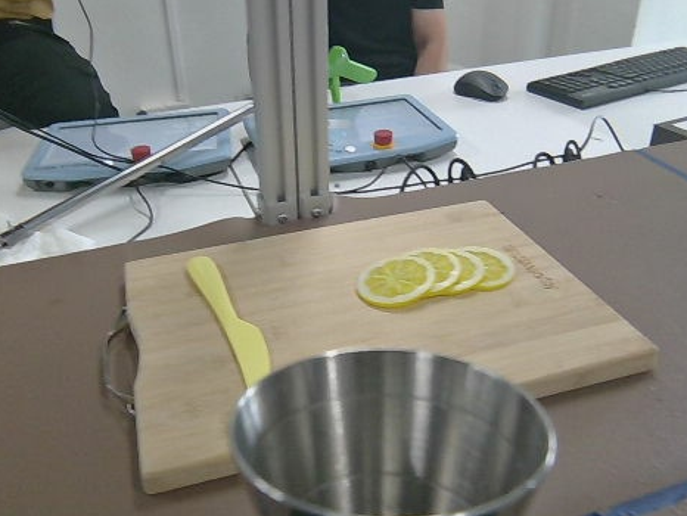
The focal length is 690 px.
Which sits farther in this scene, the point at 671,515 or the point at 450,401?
the point at 671,515

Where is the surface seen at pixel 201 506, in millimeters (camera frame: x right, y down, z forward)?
(-77, 135, 369)

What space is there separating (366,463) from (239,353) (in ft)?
0.953

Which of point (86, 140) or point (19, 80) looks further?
point (19, 80)

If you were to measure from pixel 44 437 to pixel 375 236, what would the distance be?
0.299 m

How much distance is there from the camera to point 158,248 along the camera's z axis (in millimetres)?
603

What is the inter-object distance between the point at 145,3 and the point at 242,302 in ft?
6.851

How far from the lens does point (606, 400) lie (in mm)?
435

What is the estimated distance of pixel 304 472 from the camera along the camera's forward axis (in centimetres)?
16.0

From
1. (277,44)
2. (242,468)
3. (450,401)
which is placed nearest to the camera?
(242,468)

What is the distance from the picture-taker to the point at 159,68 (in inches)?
95.19

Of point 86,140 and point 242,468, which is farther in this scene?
point 86,140

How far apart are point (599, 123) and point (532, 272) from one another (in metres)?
0.719

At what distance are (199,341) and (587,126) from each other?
88.7 cm

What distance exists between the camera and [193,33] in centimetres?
240.0

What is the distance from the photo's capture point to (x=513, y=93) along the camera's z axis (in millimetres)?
1294

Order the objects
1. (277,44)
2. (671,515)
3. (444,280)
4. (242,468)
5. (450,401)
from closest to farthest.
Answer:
(242,468)
(450,401)
(671,515)
(444,280)
(277,44)

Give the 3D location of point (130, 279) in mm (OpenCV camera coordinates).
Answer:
(-167, 17, 534)

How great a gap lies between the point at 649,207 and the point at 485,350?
12.09 inches

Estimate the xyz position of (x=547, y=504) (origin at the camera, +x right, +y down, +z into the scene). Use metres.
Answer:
(0.108, 0.131, 0.367)

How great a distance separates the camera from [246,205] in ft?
3.026

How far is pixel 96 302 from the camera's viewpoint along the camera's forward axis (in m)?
0.538

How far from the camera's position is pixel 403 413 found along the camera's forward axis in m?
0.168
